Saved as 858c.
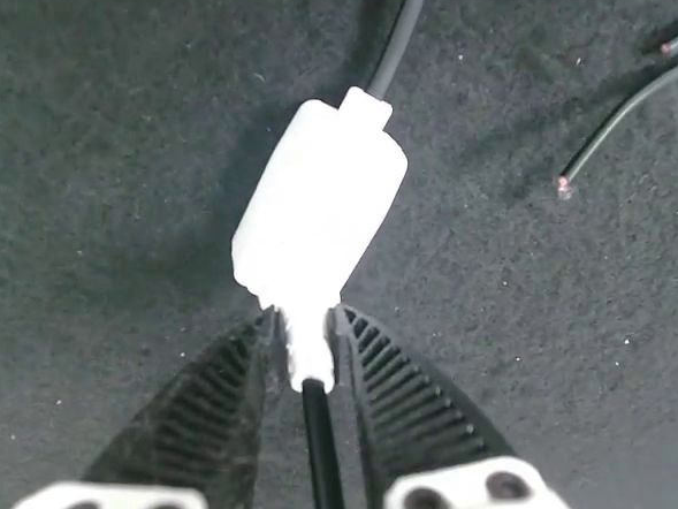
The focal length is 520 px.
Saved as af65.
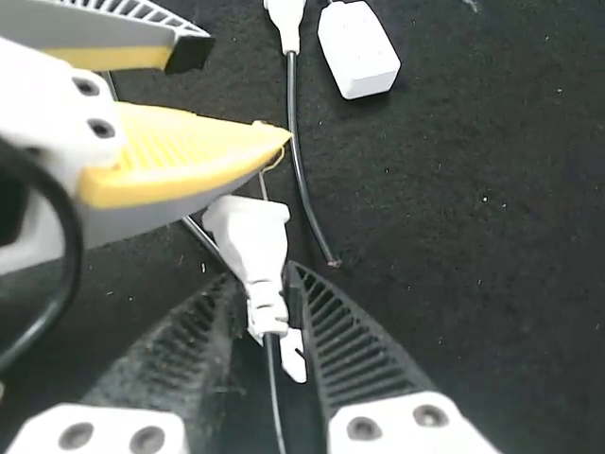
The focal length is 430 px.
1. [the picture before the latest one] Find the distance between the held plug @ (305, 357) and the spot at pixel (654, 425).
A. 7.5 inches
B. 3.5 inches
A.
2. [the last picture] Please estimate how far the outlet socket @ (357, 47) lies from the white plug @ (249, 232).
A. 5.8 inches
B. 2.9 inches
A.
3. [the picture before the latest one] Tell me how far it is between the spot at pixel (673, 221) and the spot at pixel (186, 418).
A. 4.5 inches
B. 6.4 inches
B.
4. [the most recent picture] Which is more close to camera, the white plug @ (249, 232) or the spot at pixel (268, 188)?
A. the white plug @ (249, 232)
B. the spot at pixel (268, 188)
A.
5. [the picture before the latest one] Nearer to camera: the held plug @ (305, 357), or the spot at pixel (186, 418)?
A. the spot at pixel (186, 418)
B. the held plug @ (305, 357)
A.
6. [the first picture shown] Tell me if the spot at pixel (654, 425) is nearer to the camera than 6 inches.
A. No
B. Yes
A.
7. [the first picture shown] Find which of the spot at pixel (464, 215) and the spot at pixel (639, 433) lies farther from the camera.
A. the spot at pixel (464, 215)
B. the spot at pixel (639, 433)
B.
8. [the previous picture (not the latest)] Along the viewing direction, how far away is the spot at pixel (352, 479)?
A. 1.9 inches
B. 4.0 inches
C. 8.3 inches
C.
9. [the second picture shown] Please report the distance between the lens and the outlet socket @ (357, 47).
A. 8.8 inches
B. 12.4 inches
A.
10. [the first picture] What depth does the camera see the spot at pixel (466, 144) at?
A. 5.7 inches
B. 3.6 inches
A.
